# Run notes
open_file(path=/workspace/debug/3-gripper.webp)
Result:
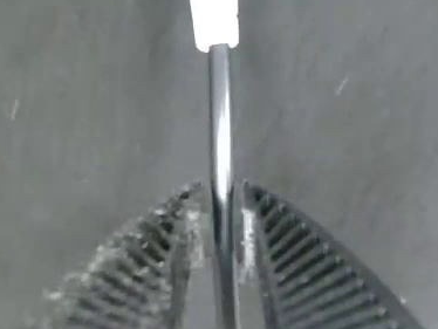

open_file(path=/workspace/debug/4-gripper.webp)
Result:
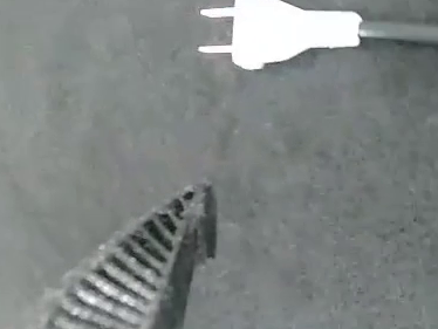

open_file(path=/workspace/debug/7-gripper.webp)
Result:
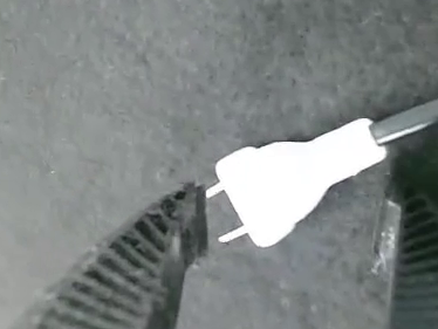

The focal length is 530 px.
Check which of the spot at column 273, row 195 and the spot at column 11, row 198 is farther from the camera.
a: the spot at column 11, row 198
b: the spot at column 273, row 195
a
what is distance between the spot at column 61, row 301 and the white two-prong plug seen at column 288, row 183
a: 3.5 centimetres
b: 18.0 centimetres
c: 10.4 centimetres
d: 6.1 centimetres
d
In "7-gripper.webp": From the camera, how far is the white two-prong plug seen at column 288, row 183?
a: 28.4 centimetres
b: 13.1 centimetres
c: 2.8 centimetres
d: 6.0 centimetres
b
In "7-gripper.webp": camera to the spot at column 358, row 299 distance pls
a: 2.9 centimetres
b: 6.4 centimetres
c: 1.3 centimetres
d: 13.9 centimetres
d
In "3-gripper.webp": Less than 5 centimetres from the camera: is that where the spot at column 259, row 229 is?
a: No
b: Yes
a
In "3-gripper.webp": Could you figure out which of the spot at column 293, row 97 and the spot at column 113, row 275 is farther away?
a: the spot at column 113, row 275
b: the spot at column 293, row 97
b
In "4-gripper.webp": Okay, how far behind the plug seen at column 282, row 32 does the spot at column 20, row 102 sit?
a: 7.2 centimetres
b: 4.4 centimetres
a
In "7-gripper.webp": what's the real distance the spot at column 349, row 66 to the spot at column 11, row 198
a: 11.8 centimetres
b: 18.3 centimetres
b
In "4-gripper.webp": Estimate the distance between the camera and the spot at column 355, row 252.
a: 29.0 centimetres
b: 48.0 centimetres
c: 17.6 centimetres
c
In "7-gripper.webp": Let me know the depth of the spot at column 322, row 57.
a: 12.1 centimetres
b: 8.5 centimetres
a
